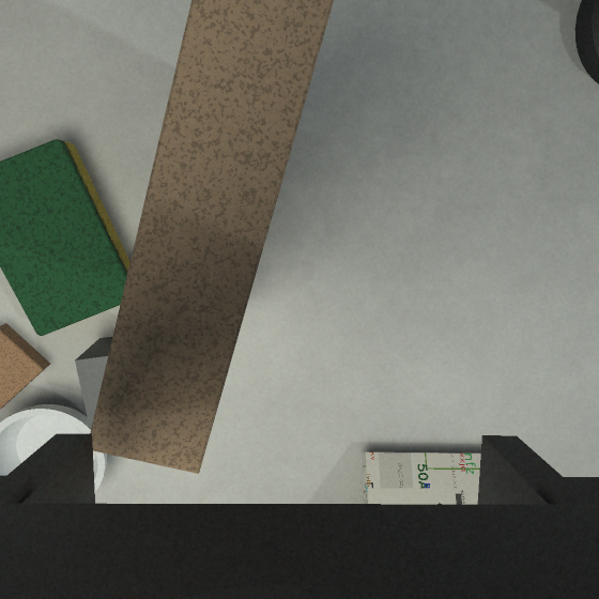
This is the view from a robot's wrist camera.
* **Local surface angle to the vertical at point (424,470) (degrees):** 58
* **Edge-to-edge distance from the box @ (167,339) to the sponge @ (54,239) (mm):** 33
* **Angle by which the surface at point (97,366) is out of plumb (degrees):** 90
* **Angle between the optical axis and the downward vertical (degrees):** 13
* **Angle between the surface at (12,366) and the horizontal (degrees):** 0
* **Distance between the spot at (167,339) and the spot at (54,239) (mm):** 221
